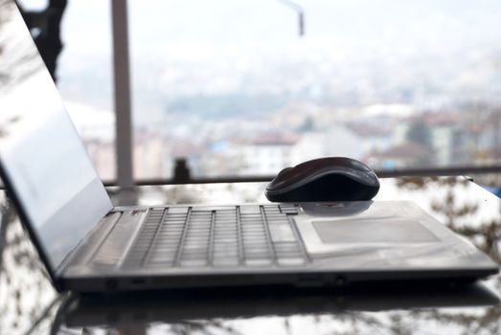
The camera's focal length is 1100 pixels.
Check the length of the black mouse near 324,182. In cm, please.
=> 9.0 cm.
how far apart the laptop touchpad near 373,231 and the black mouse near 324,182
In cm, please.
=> 15.2 cm.
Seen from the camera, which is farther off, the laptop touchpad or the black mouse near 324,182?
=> The black mouse.
